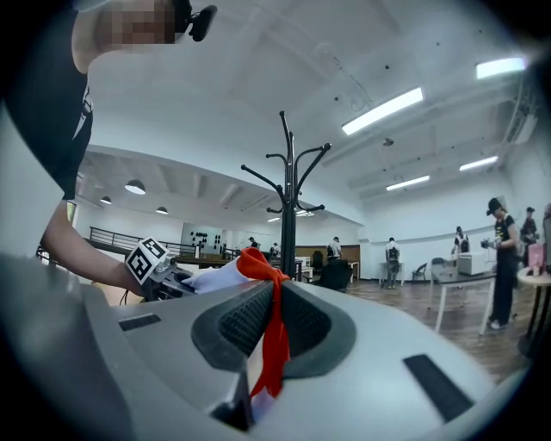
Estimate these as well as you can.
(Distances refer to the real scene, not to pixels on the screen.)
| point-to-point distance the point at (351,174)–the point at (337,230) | 275 centimeters |
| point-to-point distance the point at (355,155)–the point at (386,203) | 254 centimeters |
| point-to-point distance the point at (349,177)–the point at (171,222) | 779 centimeters |
